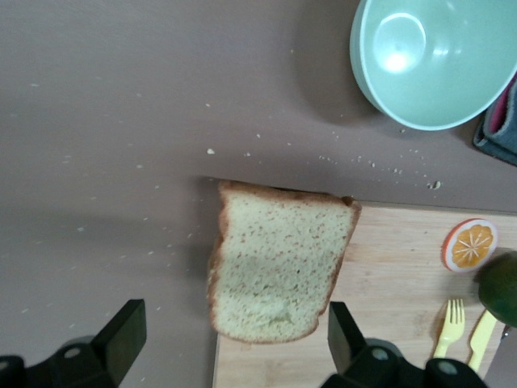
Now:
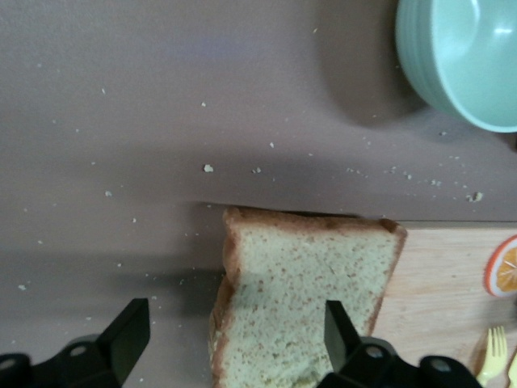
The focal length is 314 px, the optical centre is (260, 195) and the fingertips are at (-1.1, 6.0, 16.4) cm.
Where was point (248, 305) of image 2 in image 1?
[234, 251]
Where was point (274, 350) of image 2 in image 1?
[254, 290]
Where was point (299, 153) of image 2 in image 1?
[280, 143]
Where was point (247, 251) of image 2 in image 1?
[233, 211]
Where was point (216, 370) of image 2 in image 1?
[210, 300]
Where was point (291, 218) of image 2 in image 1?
[267, 189]
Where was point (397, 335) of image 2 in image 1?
[363, 295]
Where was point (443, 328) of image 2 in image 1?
[405, 294]
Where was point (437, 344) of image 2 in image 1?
[400, 308]
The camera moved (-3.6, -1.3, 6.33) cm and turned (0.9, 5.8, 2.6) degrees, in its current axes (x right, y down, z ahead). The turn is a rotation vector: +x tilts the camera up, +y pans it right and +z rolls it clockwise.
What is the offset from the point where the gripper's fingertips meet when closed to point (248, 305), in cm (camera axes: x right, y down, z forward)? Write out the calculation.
Same point in image 1: (234, 251)
Lens distortion: small
Corrected for the turn = (234, 251) rotated by (-0.9, -5.8, -2.6) degrees = (204, 259)
Shift in y = 259 − 305 = -46 px
Pixels from centre = 259 − 195 = 64 px
Depth = (focal length × move down − pixels from centre × move ahead) ÷ shift = (314 × (-1.3) − 64 × 6.33) ÷ (-46) = (-408.2 − 405.12) ÷ (-46) = -813.32 ÷ (-46) = 17.7 cm
Right of the camera = (x − centre x) × depth ÷ focal length = (248 − 260) × 17.7 ÷ 314 = -0.7 cm
Down from the camera = (y − centre y) × depth ÷ focal length = (305 − 195) × 17.7 ÷ 314 = 6.2 cm
From the fingertips = (right, down, depth) − fingertips = (-0.7, 6.2, 17.7) − (-1.1, 6.0, 16.4) = (0.4, 0.2, 1.3) cm
Is that point where the fingertips would close? maybe
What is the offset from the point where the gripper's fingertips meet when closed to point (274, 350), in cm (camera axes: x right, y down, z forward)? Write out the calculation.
Same point in image 1: (254, 290)
Lens distortion: small
Corrected for the turn = (254, 290) rotated by (-0.9, -5.8, -2.6) degrees = (226, 297)
Shift in y = 297 − 350 = -53 px
Pixels from centre = 297 − 195 = 102 px
Depth = (focal length × move down − pixels from centre × move ahead) ÷ shift = (314 × (-1.3) − 102 × 6.33) ÷ (-53) = (-408.2 − 645.66) ÷ (-53) = -1053.86 ÷ (-53) = 19.9 cm
Right of the camera = (x − centre x) × depth ÷ focal length = (274 − 260) × 19.9 ÷ 314 = 0.9 cm
Down from the camera = (y − centre y) × depth ÷ focal length = (350 − 195) × 19.9 ÷ 314 = 9.8 cm
From the fingertips = (right, down, depth) − fingertips = (0.9, 9.8, 19.9) − (-1.1, 6.0, 16.4) = (2.0, 3.8, 3.5) cm
Is that point where the fingertips would close? no
